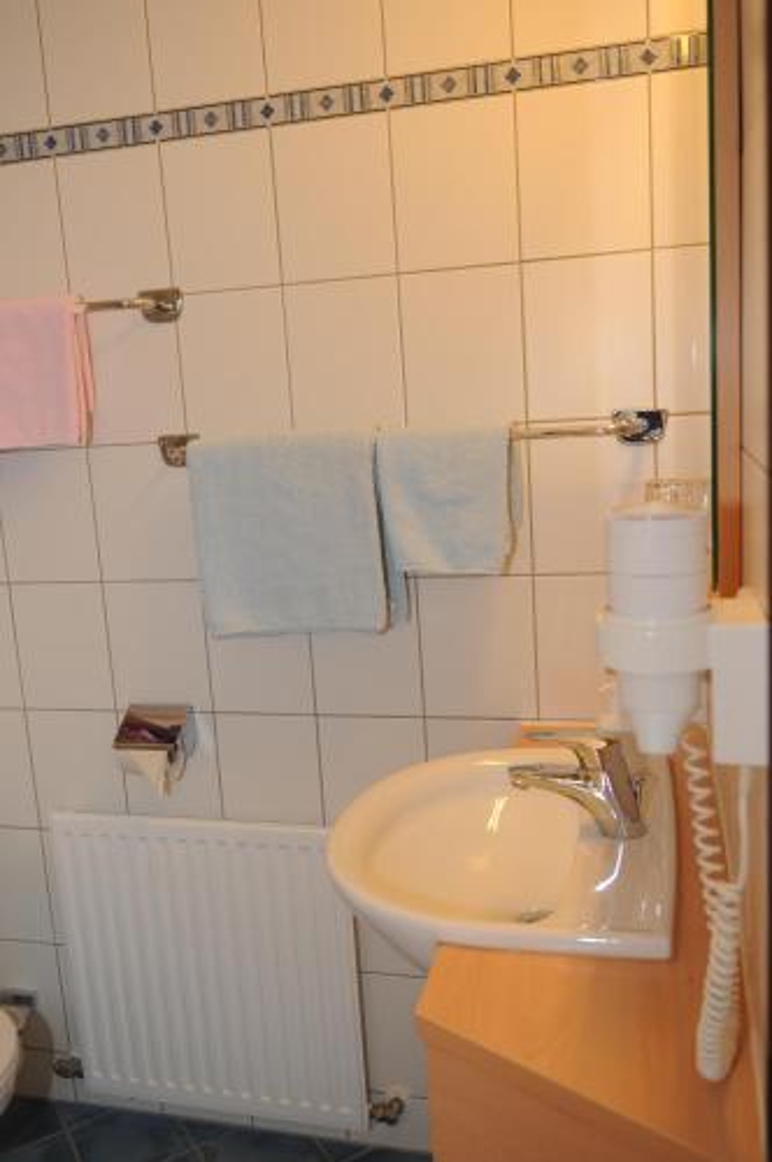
Q: I'd like to know the distance between the spot at pixel (280, 851) and the coiled white cord at (717, 912). I need it in m. Digits only.
A: 1.17
Q: I'd like to know the distance between the white radiator at (212, 967) and the sink basin at (503, 863). I need it in m. Digits only.
A: 0.75
Q: I'd like to know the distance between the spot at pixel (212, 498) and the light blue towel at (289, 535). I need it in m. Digits only.
A: 0.14
Q: I'd like to know the distance between the chrome towel rail at (522, 431) and the spot at pixel (466, 221). I need it in m. Digits only.
A: 0.33
Q: How far away from the viewer does the coiled white cord sit in m? Digits only.
A: 1.56
Q: Is it the sink basin or the white radiator that's farther from the camera?
A: white radiator
Q: Depth of the spot at pixel (61, 261) from the viewer in m? Digits only.
A: 2.57
Q: Check whether the distance from the camera to the light blue towel at (289, 535) exceeds 1 m.
A: Yes
